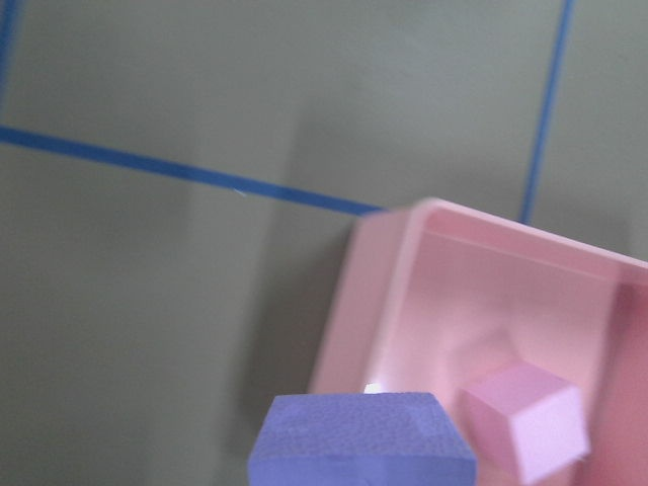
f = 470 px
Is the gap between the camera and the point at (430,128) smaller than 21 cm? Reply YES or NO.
NO

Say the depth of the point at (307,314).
35.2 cm

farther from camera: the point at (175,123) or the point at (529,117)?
the point at (529,117)

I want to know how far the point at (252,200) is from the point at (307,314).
9.3 cm

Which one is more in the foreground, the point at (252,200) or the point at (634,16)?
the point at (252,200)

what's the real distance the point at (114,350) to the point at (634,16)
51.9 cm

